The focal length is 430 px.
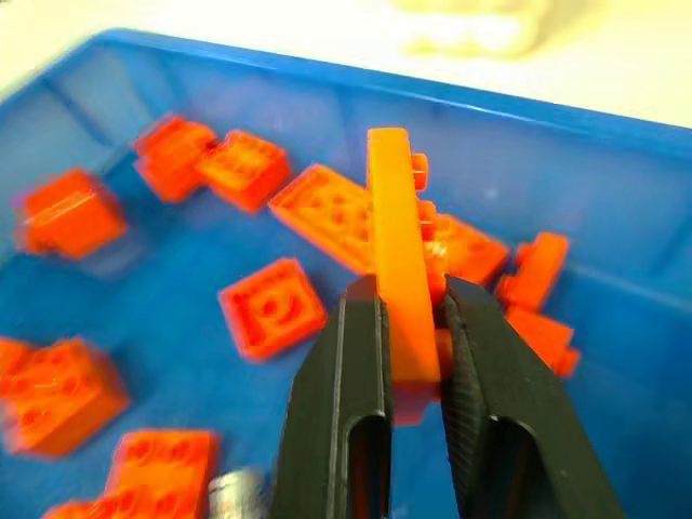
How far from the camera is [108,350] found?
0.610 feet

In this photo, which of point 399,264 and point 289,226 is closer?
point 399,264

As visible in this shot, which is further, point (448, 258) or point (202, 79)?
point (202, 79)

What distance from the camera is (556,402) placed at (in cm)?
6.0

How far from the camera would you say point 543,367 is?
6.5 centimetres

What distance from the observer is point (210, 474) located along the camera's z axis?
0.472ft

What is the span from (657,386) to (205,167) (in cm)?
21.0

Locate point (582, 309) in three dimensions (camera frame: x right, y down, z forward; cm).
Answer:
(8.4, 1.8, 15.0)

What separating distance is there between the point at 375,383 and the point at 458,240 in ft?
0.361

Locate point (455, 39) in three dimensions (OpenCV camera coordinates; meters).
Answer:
(0.066, -0.128, 0.247)

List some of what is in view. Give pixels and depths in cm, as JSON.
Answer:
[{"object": "orange plate", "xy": [403, 271], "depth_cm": 8.4}]

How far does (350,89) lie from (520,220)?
80mm

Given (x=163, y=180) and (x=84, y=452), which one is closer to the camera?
(x=84, y=452)

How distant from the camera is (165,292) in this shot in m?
0.199

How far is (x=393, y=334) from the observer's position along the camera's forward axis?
7.6 centimetres

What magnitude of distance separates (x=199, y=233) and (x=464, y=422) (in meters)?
0.180

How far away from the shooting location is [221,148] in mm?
228

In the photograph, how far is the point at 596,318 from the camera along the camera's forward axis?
0.148 m
